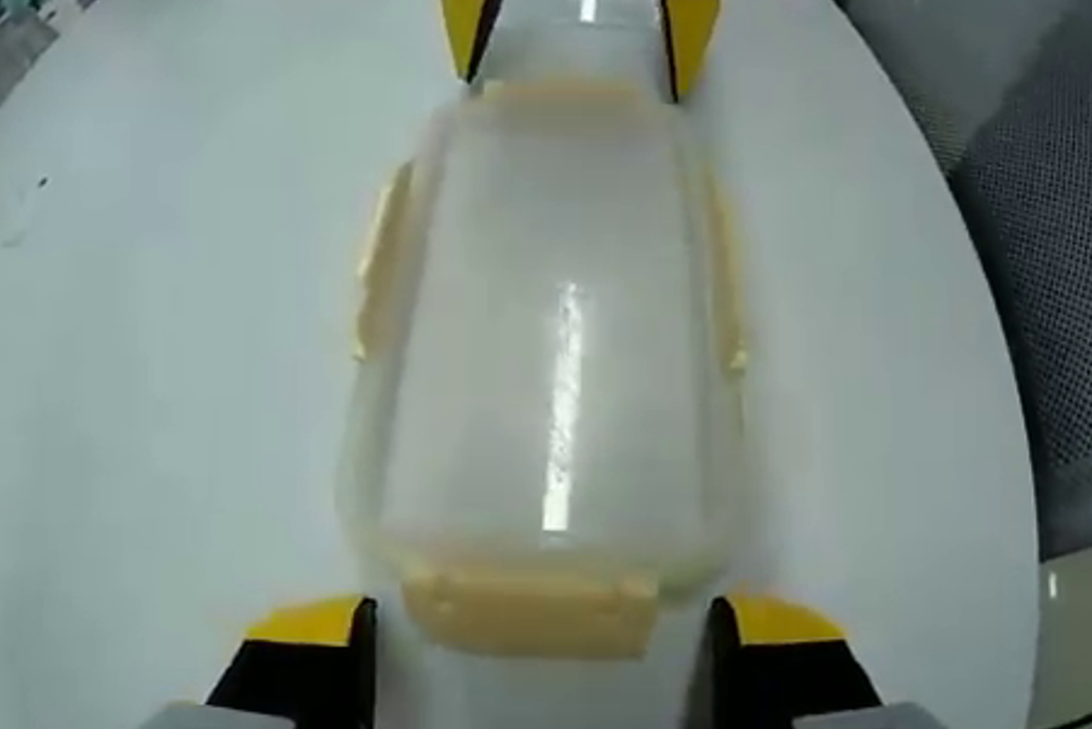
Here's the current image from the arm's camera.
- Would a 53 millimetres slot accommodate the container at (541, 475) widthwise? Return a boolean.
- false
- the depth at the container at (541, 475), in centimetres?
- The camera is 13.8 centimetres from the container at (541, 475).
